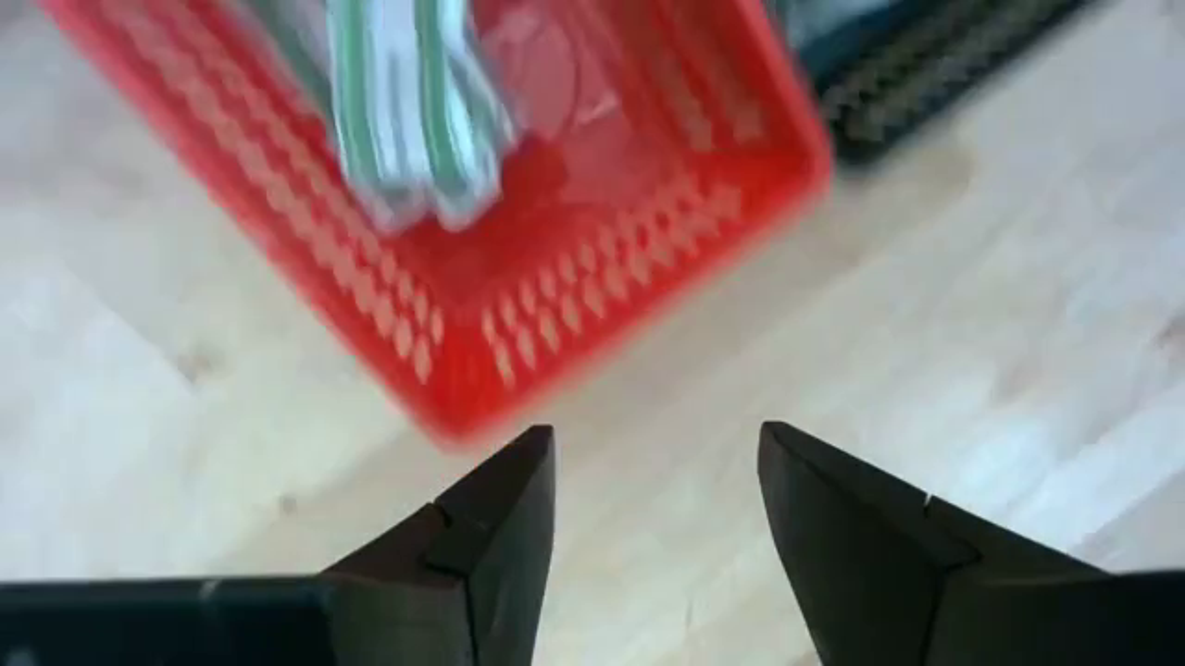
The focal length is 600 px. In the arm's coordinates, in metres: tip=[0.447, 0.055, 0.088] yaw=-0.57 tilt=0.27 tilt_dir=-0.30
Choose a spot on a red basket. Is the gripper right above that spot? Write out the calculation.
Red basket: at (673, 158)
Spot straight below the gripper: (560, 325)
Error right in the picture ≈ 0.034 m
Error up in the picture ≈ 0.052 m
Picture right, in the arm's axes = (cos(yaw), sin(yaw)) = (cos(-0.57), sin(-0.57)) = (0.842, -0.540)
Picture up, in the arm's axes = (-sin(yaw), cos(yaw)) = (0.540, 0.842)
Move = error right · picture right + error up · picture up = 0.034 · (0.842, -0.540) + 0.052 · (0.540, 0.842) = (0.057, 0.025) m
New position = tip + move = (0.447, 0.055) + (0.057, 0.025) = (0.504, 0.080) m
Distance to move = √(0.057² + 0.025²) = 0.062 m
Lined up (within 0.02 m)? 0.062 ≥ 0.02, so no
